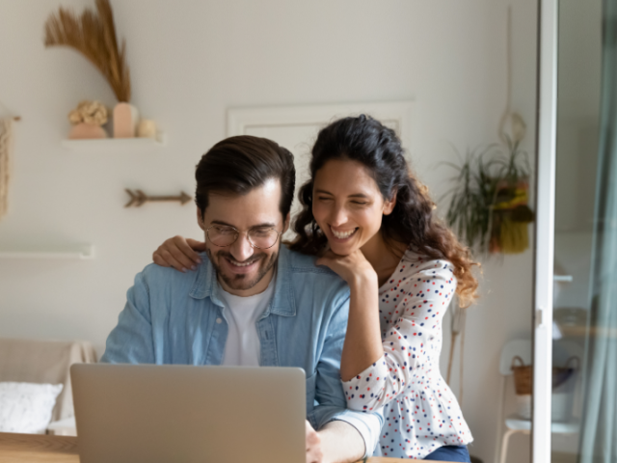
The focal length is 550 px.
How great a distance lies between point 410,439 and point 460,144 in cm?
176

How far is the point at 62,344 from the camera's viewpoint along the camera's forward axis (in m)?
2.97

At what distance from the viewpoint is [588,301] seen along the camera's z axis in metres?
1.69

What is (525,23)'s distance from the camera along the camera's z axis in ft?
9.16

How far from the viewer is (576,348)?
1.76m

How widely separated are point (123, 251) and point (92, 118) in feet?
2.51

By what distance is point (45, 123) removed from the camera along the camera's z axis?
3265 mm

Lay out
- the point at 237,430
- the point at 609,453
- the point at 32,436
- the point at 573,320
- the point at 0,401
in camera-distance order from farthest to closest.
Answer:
the point at 0,401 → the point at 573,320 → the point at 609,453 → the point at 32,436 → the point at 237,430

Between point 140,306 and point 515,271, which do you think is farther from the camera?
point 515,271

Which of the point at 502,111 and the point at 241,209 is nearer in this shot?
the point at 241,209

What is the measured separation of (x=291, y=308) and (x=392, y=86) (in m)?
1.85

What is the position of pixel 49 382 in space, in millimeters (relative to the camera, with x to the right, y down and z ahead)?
(-1366, 796, 2910)

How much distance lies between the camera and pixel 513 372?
273 centimetres

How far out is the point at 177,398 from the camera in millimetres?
876

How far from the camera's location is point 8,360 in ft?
9.77

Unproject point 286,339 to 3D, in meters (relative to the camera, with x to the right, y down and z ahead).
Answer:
(-0.05, 0.26, 1.35)

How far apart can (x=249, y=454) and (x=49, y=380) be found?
2.43 meters

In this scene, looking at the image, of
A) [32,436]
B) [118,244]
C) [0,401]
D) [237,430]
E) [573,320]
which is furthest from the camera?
[118,244]

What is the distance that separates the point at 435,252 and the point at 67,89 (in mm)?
2604

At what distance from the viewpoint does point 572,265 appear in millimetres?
1804

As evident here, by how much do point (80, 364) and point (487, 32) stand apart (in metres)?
2.59

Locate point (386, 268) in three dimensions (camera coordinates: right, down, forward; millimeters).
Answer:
(229, 110, 1634)

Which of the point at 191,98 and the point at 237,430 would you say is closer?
the point at 237,430
